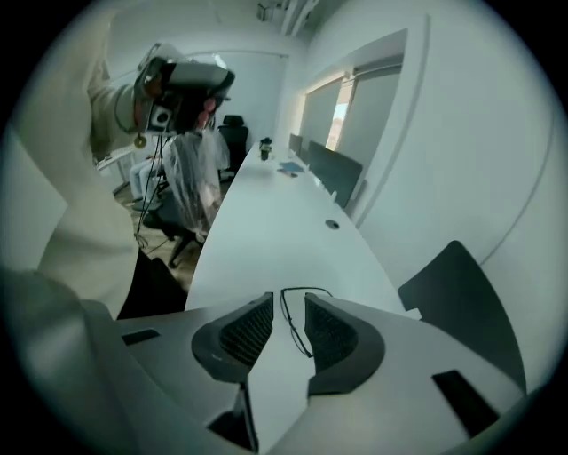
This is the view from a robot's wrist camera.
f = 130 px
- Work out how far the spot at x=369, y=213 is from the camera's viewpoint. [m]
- ~0.581m.
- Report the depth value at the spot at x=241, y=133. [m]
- ~1.522m.
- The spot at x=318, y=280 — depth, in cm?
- ~35.6cm.
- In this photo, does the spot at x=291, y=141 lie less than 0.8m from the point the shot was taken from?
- No.
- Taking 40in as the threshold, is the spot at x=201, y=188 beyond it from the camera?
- No.
